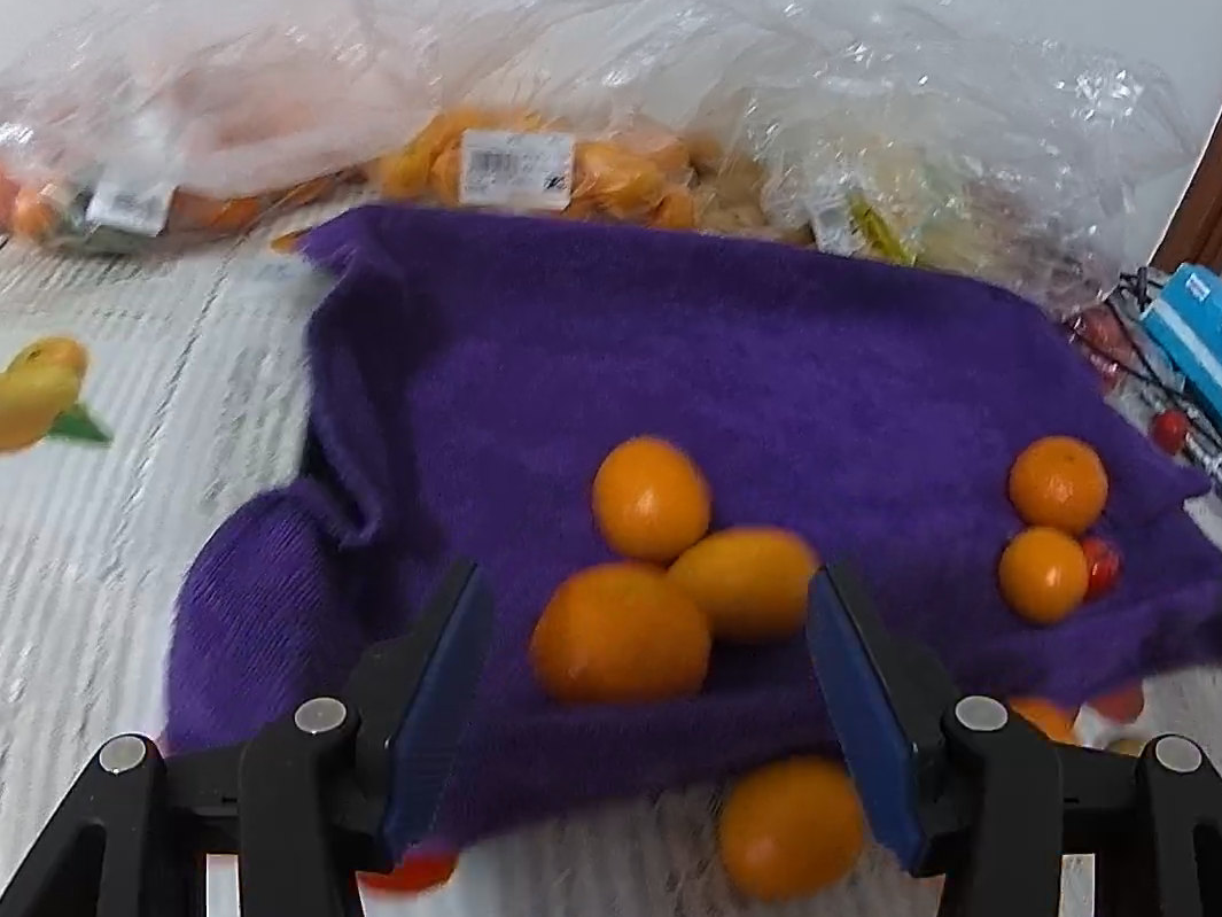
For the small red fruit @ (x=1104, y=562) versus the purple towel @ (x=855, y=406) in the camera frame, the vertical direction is down.
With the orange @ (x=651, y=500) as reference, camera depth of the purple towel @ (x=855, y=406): farther.
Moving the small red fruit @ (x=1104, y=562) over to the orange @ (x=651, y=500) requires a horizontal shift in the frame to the left.
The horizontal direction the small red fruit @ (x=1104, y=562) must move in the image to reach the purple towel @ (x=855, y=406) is left.
